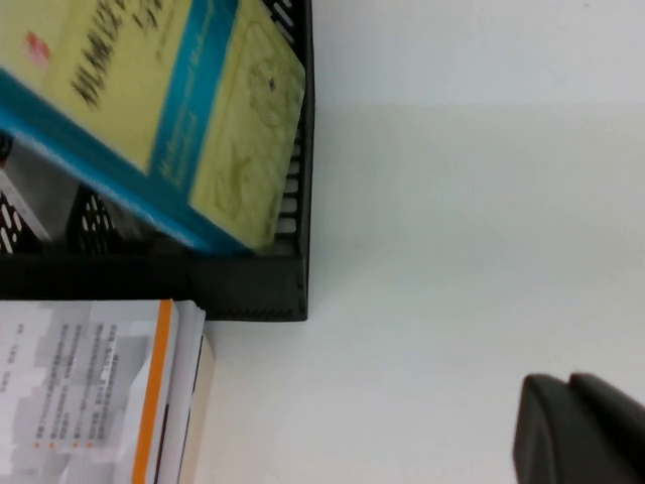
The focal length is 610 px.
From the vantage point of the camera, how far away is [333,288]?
50.8 cm

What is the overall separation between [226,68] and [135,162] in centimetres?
12.3

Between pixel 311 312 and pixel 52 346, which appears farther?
pixel 311 312

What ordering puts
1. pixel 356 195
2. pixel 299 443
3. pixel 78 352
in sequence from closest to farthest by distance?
1. pixel 78 352
2. pixel 299 443
3. pixel 356 195

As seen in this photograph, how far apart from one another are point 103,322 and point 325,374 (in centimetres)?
16.7

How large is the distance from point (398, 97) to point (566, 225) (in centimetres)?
20.9

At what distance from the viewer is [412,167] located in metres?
0.578

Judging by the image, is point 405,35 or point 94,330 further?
point 405,35

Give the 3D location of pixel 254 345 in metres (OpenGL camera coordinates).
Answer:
(-0.052, -0.071, -0.482)

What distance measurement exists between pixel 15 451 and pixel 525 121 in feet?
1.697

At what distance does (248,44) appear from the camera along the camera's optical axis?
1.448ft

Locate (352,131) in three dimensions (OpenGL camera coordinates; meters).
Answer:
(0.032, 0.123, -0.606)

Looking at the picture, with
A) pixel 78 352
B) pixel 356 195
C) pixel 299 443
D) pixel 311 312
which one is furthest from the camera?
pixel 356 195

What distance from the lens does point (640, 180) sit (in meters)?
0.563

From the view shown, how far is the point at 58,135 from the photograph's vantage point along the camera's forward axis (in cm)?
27.7

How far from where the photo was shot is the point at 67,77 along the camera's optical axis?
0.907 ft

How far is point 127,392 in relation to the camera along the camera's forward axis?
36.8 centimetres

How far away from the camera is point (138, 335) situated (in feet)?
1.273

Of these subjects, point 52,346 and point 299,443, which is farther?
point 299,443

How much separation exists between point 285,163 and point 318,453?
0.230 metres

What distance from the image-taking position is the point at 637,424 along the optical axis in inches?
3.73

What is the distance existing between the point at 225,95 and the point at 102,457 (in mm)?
237

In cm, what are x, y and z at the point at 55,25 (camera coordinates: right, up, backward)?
(-11.6, 10.1, -27.0)
